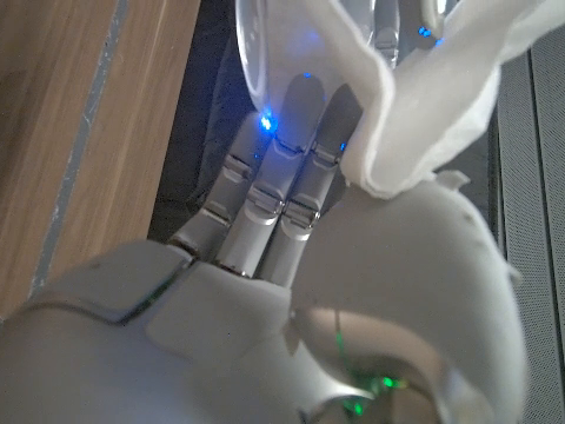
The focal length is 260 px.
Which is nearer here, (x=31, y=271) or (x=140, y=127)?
(x=31, y=271)

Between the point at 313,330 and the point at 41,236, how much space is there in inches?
11.18

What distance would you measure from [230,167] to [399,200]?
0.232 ft

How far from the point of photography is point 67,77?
24.6 centimetres

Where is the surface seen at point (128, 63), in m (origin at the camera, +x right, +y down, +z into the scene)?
(-0.197, -0.177, 0.351)

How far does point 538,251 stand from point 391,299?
1.598 meters

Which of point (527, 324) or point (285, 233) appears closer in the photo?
point (285, 233)

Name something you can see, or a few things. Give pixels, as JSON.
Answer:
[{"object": "tissue", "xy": [427, 112]}]

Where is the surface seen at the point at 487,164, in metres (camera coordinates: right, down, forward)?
(0.574, -0.123, 0.712)

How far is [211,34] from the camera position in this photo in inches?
25.52

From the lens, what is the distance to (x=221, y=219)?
0.106 m

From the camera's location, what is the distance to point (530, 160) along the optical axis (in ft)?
4.279

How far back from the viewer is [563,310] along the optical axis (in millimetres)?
1055

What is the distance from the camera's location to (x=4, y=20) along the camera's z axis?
0.182 meters

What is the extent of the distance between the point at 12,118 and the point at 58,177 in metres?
0.064

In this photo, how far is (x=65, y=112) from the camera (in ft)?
0.817

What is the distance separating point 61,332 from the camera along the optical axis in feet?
0.179

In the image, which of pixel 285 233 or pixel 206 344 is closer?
pixel 206 344
